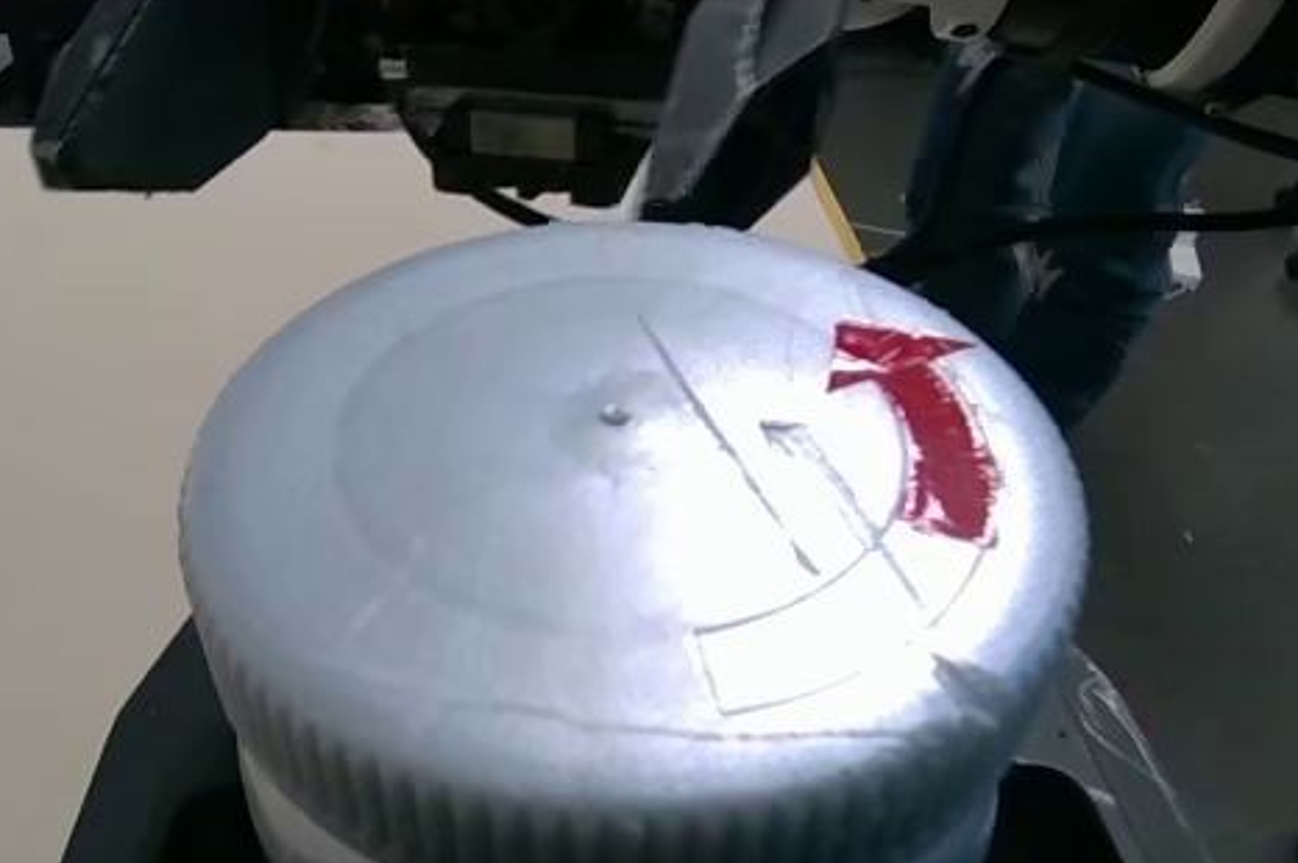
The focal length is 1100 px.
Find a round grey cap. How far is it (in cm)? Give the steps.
Location: (636, 560)
Edges: (185, 569), (1084, 569)
Span in the image = 1084 - 185 = 899 px
Real span ~ 5.8 cm
Distance from the camera = focal length * real span / span in the image = 1100 * 5.8 / 899 = 7.1 cm
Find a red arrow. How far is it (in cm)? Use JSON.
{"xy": [954, 483], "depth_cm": 7.3}
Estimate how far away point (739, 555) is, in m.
0.070
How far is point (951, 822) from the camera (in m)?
0.065
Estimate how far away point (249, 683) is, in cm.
6.7
